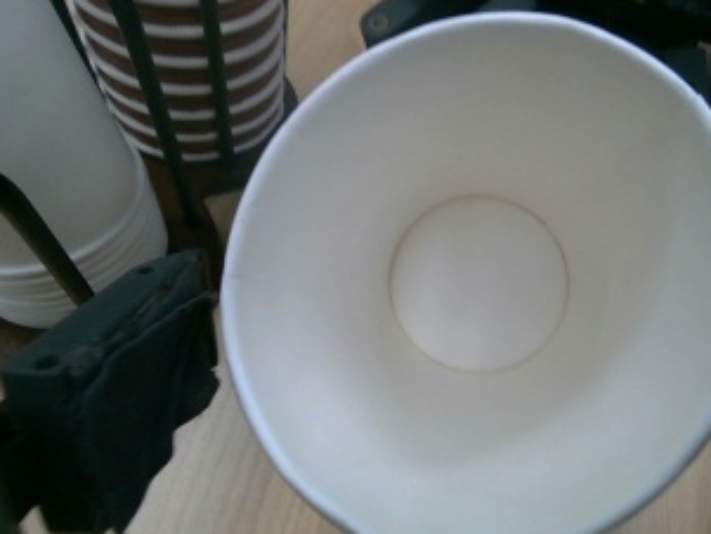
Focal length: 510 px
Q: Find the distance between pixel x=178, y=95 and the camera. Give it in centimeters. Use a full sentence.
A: Looking through the camera, pixel x=178, y=95 is about 22.7 cm away.
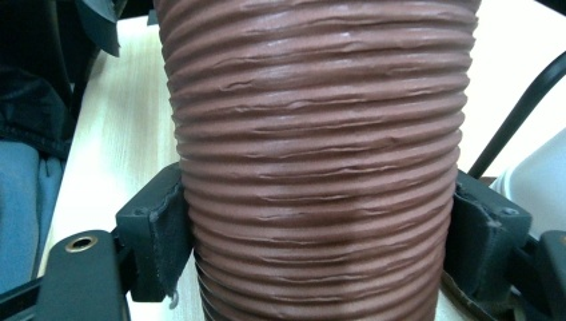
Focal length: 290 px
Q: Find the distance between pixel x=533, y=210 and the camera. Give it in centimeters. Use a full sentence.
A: Looking through the camera, pixel x=533, y=210 is about 13.9 cm away.
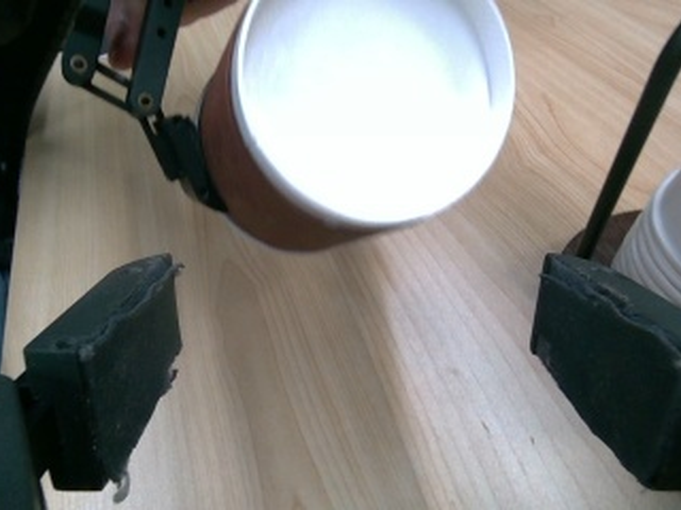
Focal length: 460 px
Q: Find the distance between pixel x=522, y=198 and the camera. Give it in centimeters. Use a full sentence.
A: Looking through the camera, pixel x=522, y=198 is about 25.6 cm away.
